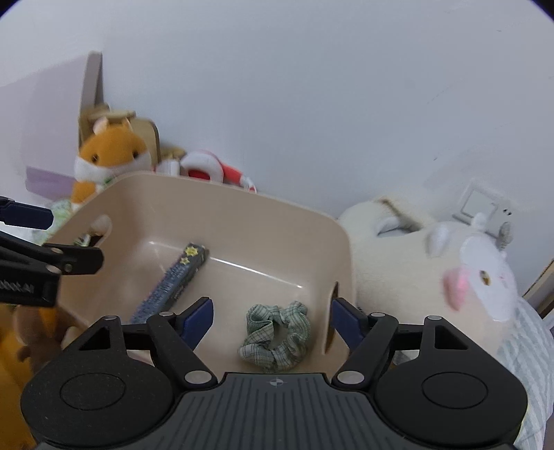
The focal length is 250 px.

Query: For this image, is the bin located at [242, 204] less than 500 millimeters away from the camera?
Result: yep
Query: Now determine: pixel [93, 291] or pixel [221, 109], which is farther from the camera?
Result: pixel [221, 109]
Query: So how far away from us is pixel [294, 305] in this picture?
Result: around 285 millimeters
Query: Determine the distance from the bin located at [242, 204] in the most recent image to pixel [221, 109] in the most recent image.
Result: around 228 millimeters
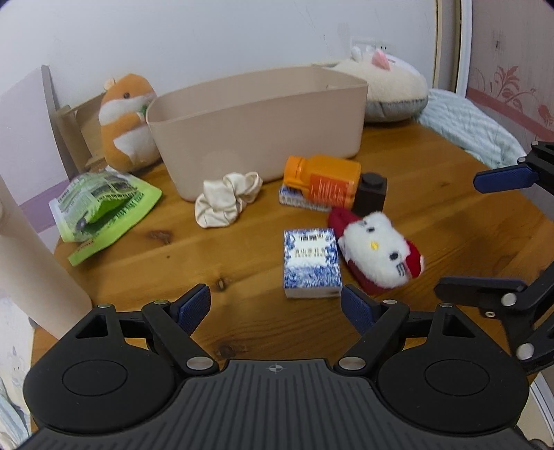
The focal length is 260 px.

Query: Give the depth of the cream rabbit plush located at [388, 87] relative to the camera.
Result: around 384 millimeters
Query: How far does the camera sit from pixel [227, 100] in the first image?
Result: around 399 millimeters
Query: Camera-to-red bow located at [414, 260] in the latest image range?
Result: around 179 millimeters
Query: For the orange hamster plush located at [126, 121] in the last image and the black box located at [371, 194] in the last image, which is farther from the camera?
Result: the orange hamster plush
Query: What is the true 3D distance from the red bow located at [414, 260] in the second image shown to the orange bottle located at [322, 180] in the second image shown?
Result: around 121 millimeters
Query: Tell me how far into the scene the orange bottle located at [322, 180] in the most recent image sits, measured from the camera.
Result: around 255 millimeters
